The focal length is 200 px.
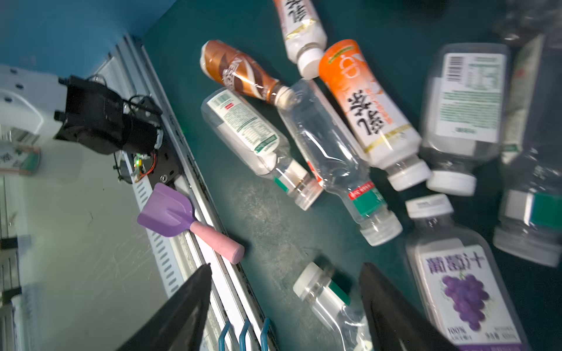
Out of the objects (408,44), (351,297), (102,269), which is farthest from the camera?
(102,269)

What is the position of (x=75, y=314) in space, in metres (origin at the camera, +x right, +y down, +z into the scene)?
(-0.402, 0.280, 0.384)

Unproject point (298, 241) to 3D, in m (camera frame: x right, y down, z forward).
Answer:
(0.023, 0.105, 0.278)

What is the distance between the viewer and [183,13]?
0.46m

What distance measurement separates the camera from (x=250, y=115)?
27.5cm

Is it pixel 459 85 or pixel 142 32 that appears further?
pixel 142 32

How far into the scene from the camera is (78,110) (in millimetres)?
257

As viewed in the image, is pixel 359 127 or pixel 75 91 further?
pixel 75 91

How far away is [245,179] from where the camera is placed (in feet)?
1.06

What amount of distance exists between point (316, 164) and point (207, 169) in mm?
209

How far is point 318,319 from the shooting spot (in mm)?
253

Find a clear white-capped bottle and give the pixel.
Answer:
(322, 294)

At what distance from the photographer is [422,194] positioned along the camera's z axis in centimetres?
24.1

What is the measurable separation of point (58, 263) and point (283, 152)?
556mm

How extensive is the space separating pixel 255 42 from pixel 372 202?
13.05 inches

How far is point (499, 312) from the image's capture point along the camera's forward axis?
0.565 ft

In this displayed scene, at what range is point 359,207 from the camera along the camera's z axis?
0.21 metres

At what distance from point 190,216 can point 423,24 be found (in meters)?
0.45
